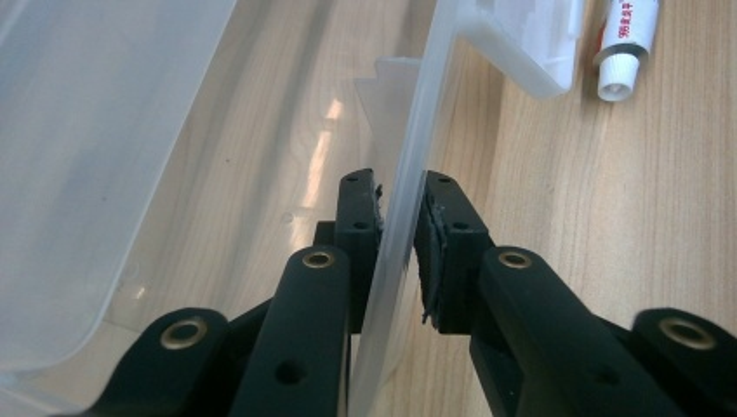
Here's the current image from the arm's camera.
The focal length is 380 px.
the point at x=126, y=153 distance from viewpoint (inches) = 8.7
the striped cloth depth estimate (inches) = not in this picture
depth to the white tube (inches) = 6.4
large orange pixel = can't see any large orange
